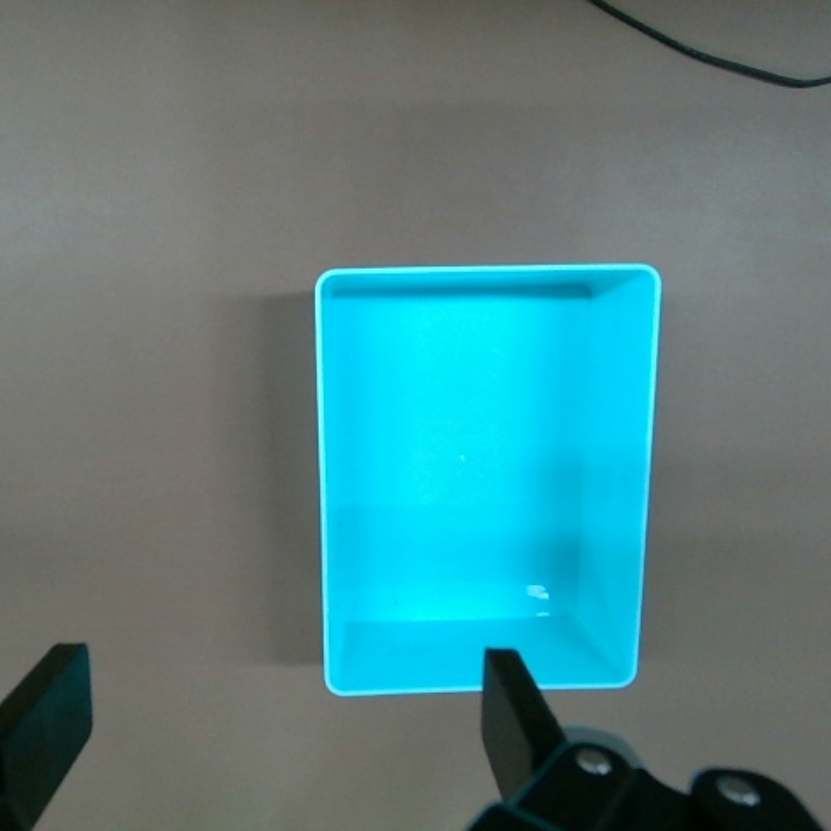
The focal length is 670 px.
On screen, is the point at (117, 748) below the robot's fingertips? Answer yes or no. Yes
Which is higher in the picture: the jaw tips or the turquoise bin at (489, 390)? The turquoise bin at (489, 390)
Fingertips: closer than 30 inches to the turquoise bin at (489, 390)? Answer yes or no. Yes
